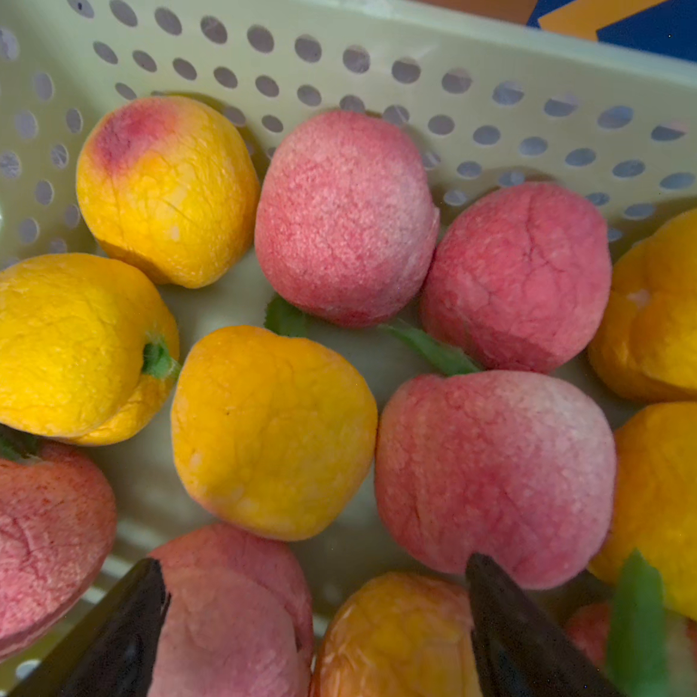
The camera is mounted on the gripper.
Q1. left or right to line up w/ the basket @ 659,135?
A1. right

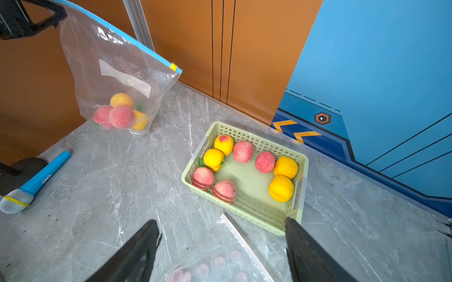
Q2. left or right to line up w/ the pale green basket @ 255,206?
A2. right

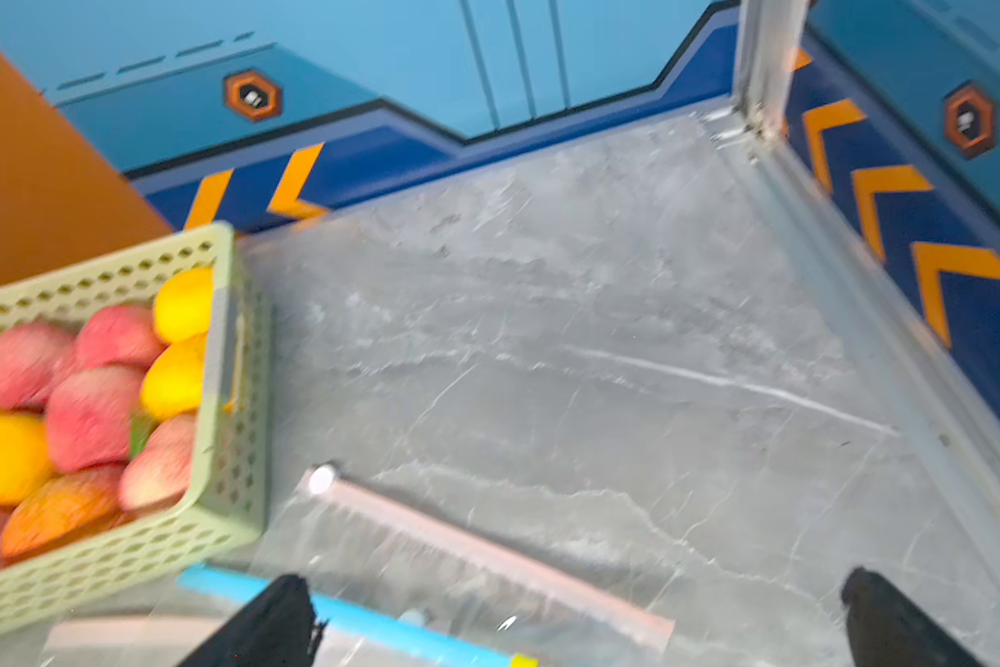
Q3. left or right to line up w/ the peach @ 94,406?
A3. left

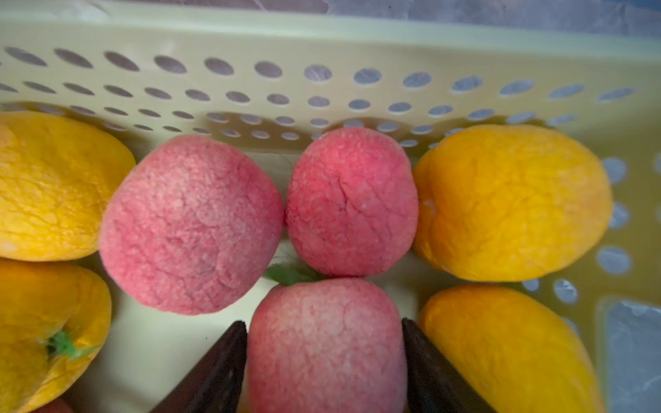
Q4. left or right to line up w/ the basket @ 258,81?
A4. left

